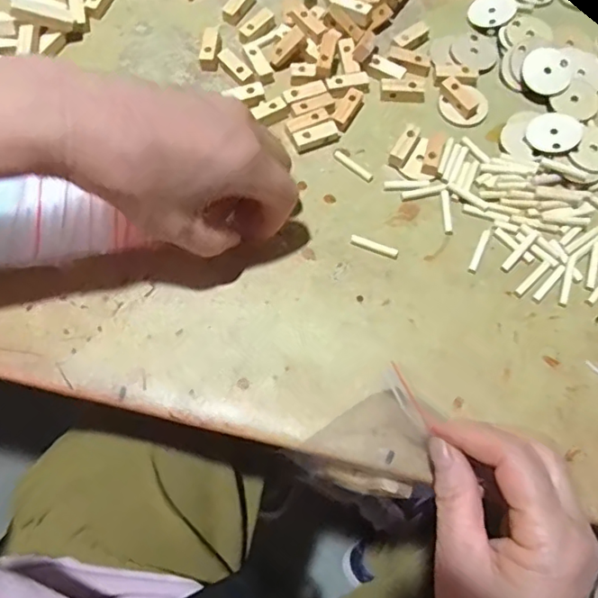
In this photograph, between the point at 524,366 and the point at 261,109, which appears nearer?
the point at 524,366

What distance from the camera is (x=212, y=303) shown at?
34.0cm

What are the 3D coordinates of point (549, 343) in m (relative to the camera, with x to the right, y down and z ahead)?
(0.150, 0.027, 0.331)

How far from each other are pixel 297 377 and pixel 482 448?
4.37 inches

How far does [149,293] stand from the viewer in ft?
1.12

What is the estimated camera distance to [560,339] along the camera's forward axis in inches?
13.04

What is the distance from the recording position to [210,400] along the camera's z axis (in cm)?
31.6

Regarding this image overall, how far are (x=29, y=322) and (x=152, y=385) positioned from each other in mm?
87

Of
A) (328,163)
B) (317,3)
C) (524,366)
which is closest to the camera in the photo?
(524,366)

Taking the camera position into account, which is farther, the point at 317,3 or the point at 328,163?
the point at 317,3

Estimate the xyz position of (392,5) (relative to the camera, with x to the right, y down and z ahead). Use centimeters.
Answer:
(7.0, -22.0, 41.6)

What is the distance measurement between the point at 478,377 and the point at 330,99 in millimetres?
212

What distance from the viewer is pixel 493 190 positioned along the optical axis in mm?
363

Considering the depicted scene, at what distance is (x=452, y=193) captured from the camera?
1.194 feet

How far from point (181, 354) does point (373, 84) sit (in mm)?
231

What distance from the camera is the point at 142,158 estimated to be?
25.2cm

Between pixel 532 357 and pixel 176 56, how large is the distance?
32.5cm

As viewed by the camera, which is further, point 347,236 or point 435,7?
point 435,7

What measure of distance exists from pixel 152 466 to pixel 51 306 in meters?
0.15

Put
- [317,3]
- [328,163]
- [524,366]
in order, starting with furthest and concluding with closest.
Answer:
[317,3]
[328,163]
[524,366]

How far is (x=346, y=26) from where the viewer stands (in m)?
0.40

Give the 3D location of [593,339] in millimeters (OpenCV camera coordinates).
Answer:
(176, 24, 331)

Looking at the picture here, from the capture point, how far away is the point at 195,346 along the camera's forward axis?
32.7cm
